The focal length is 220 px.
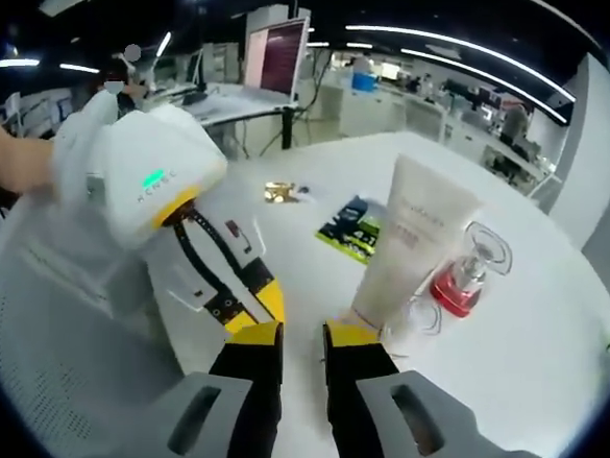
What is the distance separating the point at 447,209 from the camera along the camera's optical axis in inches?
4.32

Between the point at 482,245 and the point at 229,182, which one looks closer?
the point at 482,245

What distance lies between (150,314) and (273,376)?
0.781 ft

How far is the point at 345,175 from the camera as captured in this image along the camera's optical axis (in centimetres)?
49.6

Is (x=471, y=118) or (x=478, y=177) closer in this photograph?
(x=478, y=177)

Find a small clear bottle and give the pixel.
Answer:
(421, 318)

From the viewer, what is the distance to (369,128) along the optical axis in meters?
2.444

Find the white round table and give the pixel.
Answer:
[517, 318]

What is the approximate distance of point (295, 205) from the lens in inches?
15.59

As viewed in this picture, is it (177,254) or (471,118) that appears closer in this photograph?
(177,254)

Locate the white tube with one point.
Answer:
(411, 240)

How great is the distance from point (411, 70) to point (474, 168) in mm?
5067

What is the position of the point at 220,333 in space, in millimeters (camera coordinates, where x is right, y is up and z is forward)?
(-92, -115, 211)

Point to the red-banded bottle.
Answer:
(467, 273)

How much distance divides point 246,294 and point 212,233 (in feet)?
0.176

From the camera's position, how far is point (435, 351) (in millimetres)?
200

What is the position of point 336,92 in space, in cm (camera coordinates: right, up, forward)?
(49.3, 215.0, 298.8)

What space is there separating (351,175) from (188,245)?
0.431 meters

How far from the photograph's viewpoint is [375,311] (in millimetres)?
181

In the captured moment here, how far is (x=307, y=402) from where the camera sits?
0.535ft

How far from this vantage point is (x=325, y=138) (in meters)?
2.812
